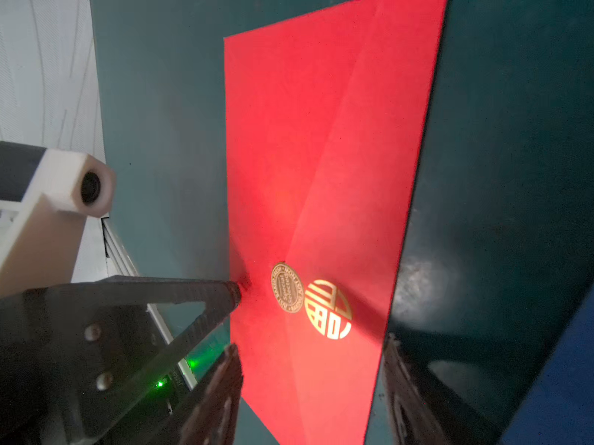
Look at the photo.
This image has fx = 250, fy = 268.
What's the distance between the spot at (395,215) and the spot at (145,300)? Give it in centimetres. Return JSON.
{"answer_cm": 11.9}

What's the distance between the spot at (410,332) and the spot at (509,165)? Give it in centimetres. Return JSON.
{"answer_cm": 5.8}

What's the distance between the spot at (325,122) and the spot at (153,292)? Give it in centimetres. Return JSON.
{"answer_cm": 11.0}

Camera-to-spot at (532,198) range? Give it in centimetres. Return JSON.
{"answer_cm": 5.9}

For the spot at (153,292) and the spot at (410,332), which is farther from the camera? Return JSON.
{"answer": "spot at (153,292)"}

